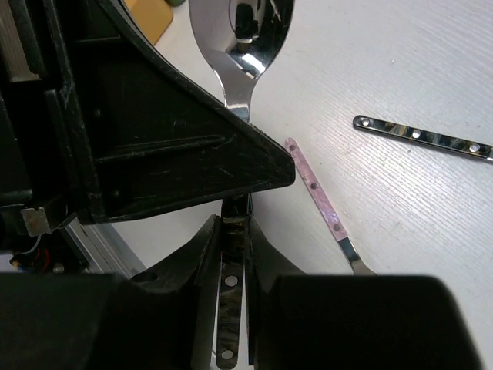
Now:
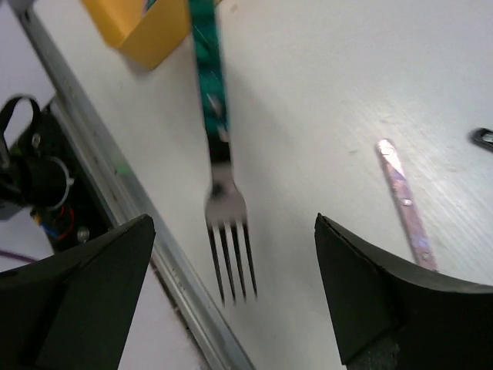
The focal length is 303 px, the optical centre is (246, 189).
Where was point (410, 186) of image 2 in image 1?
[314, 174]
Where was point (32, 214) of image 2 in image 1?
[12, 261]
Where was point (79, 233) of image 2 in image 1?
[55, 269]
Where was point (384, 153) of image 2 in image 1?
[291, 150]
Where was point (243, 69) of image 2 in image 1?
hidden
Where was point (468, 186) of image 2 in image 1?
[359, 163]
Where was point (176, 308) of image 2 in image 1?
hidden
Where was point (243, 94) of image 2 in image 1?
hidden
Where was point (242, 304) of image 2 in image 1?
hidden
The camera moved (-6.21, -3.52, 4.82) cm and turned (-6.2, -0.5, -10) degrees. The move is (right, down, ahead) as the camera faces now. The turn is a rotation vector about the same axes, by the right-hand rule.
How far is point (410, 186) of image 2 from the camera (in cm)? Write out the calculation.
In image 1: (314, 174)
Lens distortion: small
With the camera's turn undone = (314, 174) rotated by (6.2, 0.5, 10) degrees = (322, 153)
Shift in x = 322 - 410 = -88 px
Pixels from centre = 322 - 246 = 76 px
Depth = (focal length · move right - pixels from centre · move ahead) / shift = (303 · (-6.21) - 76 · 4.82) / (-88) = (-1881.63 - 366.32) / (-88) = -2247.95 / (-88) = 25.5 cm
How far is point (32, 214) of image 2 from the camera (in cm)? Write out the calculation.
In image 1: (12, 261)
Lens distortion: small
With the camera's turn undone = (12, 261) rotated by (6.2, 0.5, 10) degrees = (13, 187)
Shift in y = 187 - 214 = -27 px
Pixels from centre = 187 - 189 = -2 px
Depth = (focal length · move down - pixels from centre · move ahead) / shift = (303 · (-3.52) - (-2) · 4.82) / (-27) = (-1066.56 - (-9.64)) / (-27) = -1056.92 / (-27) = 39.1 cm
